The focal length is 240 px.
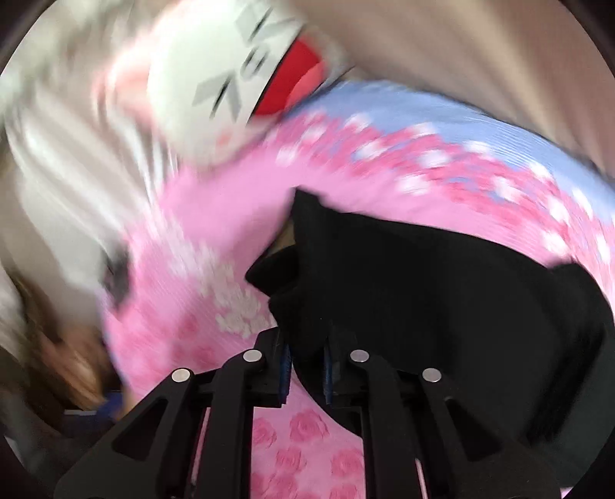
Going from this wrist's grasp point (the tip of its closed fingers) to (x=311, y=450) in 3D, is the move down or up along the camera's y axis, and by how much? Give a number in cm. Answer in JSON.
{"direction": "down", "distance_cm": 14.3}

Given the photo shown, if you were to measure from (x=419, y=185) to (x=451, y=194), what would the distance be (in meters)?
0.04

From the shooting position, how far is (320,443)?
16.0 centimetres

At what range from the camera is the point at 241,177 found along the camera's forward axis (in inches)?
12.93

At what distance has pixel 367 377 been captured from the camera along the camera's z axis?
0.06m

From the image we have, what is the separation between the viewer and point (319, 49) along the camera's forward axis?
0.990 ft

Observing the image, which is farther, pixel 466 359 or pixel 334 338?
pixel 466 359

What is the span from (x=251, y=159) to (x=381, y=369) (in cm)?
34.3

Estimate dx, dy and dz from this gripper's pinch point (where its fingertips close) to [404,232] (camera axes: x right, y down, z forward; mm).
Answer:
(88, -54, 75)

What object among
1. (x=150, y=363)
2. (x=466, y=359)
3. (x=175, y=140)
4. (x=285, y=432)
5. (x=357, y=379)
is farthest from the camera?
(x=175, y=140)

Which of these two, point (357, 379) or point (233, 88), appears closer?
point (357, 379)

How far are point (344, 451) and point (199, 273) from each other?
25.7cm

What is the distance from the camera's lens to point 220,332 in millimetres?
235

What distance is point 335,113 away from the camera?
33.6 cm

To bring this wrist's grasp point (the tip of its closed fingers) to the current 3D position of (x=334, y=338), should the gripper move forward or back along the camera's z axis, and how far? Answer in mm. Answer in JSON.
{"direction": "back", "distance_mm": 45}

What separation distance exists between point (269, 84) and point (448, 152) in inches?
11.38

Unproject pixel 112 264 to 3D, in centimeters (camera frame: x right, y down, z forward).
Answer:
(-40.5, 2.6, 37.1)

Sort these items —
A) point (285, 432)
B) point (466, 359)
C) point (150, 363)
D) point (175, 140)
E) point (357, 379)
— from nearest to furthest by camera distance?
1. point (357, 379)
2. point (466, 359)
3. point (285, 432)
4. point (150, 363)
5. point (175, 140)

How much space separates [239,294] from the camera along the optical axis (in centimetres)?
24.8

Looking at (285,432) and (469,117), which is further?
(469,117)

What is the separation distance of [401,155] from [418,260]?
0.15m

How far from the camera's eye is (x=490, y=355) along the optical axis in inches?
4.88

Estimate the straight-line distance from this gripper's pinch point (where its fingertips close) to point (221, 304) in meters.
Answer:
0.15

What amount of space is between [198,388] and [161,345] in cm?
25.7

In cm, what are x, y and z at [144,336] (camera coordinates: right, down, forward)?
(-23.0, 12.1, 26.5)

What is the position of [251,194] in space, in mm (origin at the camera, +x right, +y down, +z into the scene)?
(-73, -78, 307)

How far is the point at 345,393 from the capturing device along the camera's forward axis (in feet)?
0.20
